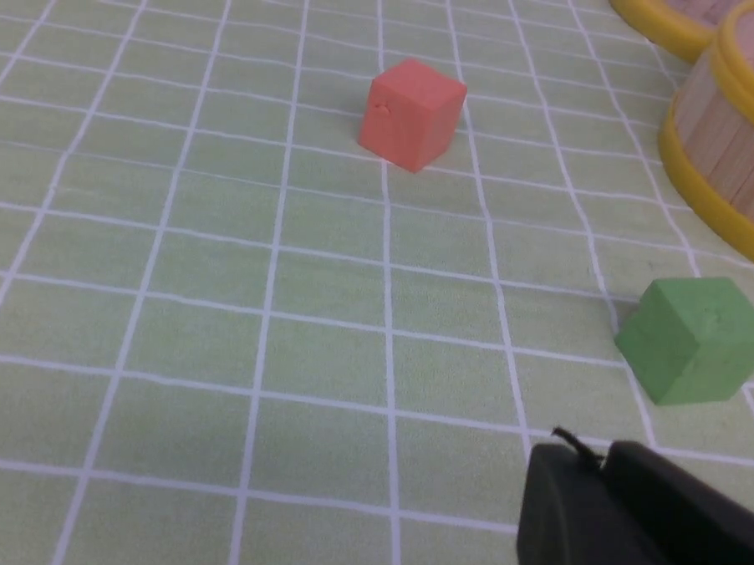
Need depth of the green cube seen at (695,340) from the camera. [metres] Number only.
0.27
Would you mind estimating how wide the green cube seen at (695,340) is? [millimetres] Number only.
49
